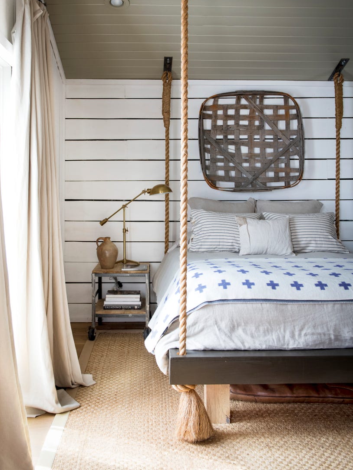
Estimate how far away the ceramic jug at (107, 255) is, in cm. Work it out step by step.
Endpoints: (106, 236), (107, 269)
Physical span ≈ 26.2 cm
Span in pixels = √((107 - 106)² + (269 - 236)²) = 33 px
Focal length ≈ 390 px
Depth = focal length × physical span / span in pixels = 390 × 26.2 / 33 = 309.6 cm
